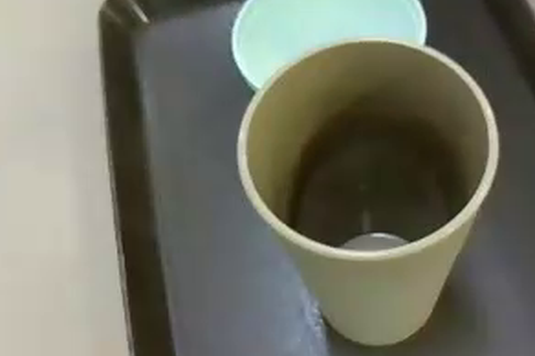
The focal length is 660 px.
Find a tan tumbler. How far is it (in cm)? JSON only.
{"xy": [371, 140], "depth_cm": 28.3}
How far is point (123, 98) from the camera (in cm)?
43.2
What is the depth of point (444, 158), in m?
0.267
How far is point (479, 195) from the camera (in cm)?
20.2
